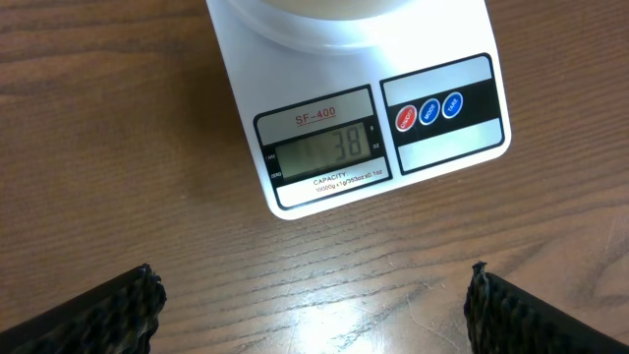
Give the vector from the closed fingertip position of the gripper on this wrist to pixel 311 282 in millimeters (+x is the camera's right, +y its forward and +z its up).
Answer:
(-3, 100, -30)

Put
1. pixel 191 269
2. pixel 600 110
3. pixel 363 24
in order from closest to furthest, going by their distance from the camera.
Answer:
pixel 363 24 < pixel 191 269 < pixel 600 110

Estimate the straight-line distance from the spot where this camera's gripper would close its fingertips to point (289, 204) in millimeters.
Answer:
86

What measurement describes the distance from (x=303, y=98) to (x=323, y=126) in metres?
0.018

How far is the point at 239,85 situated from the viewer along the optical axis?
0.168 meters

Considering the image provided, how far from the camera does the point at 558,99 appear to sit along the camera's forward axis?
0.208m

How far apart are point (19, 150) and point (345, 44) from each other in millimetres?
193

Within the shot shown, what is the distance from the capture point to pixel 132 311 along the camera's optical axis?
81 millimetres

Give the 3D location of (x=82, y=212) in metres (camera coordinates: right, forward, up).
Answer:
(-0.136, 0.183, -0.020)

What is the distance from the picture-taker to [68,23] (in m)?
0.181

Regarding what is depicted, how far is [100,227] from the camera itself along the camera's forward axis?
18.4 centimetres

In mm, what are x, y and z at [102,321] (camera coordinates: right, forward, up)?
(-48, 71, -32)

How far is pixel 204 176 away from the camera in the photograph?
0.189m

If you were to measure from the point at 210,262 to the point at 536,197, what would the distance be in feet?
0.693

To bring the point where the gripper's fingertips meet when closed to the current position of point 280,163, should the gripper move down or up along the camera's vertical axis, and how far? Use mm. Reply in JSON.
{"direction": "up", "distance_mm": 41}

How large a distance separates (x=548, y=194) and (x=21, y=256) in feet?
1.065

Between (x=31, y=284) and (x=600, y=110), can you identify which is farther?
(x=600, y=110)

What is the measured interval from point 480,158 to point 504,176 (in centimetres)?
3.1

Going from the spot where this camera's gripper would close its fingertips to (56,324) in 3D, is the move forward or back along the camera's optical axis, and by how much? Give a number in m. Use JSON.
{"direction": "back", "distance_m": 0.029}

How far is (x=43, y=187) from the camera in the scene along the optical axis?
0.181 metres

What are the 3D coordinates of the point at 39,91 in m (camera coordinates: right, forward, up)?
(-0.158, 0.180, 0.049)

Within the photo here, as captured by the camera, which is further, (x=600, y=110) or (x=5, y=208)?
(x=600, y=110)

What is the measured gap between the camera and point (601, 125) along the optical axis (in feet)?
0.692

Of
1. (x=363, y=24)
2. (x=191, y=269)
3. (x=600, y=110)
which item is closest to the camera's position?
(x=363, y=24)

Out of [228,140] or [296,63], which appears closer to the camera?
[296,63]

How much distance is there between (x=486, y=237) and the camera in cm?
20.5

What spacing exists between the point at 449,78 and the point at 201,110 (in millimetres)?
145
